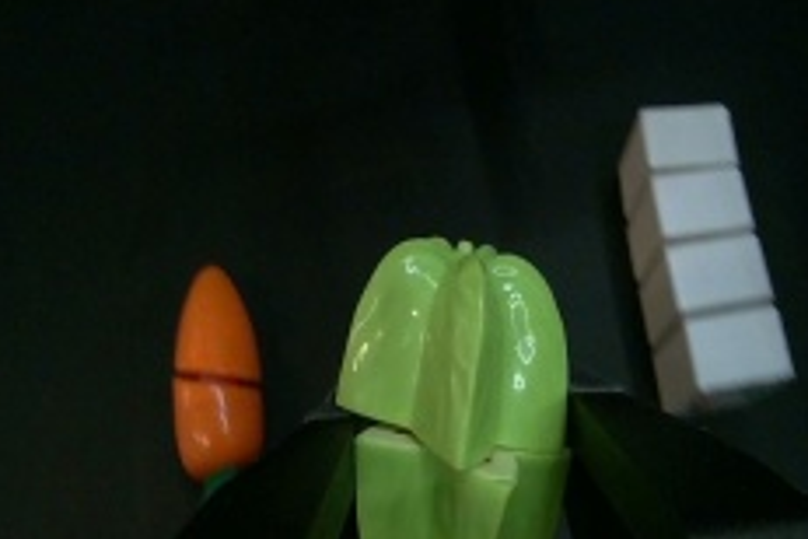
I'd like to know the width of the carrot at [215, 369]. (in mm) -> 33
